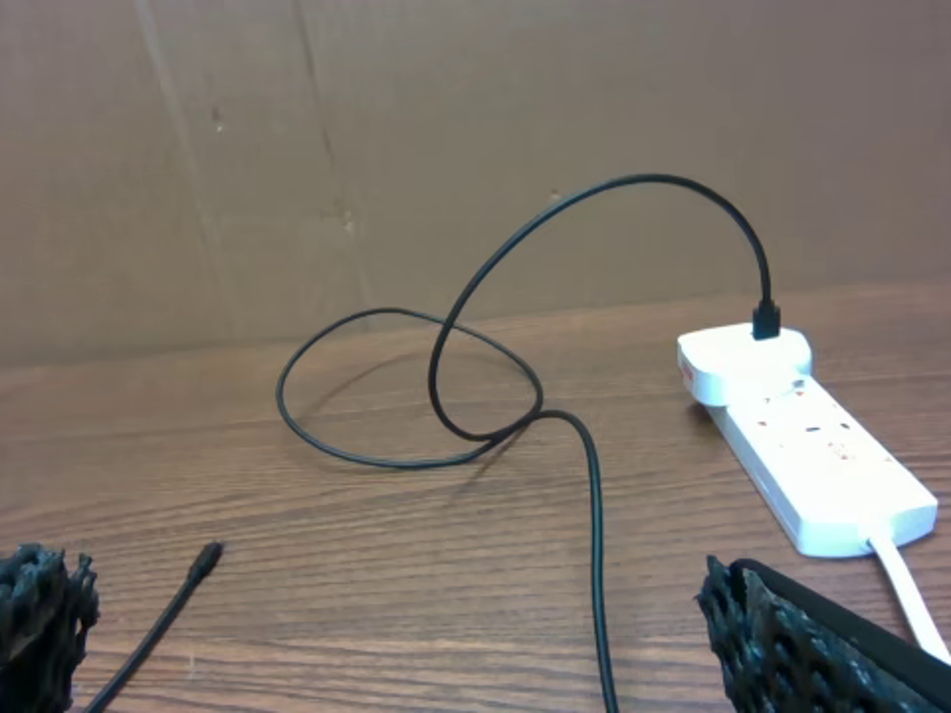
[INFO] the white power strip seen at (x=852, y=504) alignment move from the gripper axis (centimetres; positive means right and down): (21, 12)
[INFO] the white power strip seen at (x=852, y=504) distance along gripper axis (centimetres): 17
